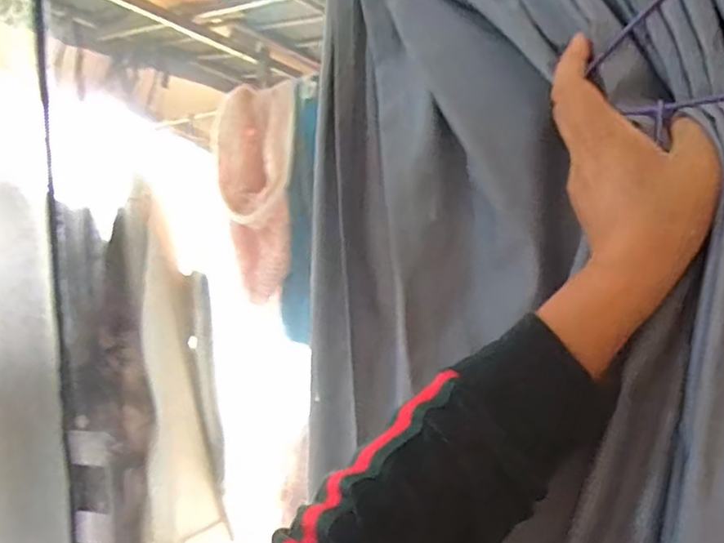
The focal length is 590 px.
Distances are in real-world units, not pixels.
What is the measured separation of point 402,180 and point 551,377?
0.609ft

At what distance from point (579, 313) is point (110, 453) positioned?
677 millimetres

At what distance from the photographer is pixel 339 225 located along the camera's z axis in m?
0.497

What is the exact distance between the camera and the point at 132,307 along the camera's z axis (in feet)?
2.501

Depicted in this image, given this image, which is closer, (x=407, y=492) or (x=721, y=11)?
(x=407, y=492)

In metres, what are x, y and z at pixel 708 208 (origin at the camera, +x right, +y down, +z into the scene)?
(0.194, -0.035, 0.335)

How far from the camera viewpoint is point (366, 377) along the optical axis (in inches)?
20.40

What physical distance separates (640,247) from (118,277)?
2.082 ft

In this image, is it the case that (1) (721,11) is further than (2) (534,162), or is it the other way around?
(2) (534,162)

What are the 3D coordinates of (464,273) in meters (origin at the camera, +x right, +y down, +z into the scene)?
(0.078, 0.002, 0.450)

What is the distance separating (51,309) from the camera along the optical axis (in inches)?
29.59

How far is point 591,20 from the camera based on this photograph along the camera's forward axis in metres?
0.383

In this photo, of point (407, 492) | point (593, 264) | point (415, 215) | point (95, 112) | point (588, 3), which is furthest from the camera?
point (95, 112)

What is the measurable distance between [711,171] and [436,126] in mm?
184

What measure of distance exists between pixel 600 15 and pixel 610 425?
254 millimetres

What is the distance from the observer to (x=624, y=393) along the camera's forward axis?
0.352 m

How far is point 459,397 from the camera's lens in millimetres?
323

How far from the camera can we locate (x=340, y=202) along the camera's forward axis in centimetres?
49.1

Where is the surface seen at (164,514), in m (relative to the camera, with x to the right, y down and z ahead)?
(-0.246, 0.303, 0.727)

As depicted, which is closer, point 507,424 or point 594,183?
point 507,424

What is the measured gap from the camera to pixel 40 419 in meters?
0.833

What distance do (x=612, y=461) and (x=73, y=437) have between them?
71.3 cm

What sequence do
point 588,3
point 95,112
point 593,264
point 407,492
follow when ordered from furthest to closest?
point 95,112
point 588,3
point 593,264
point 407,492
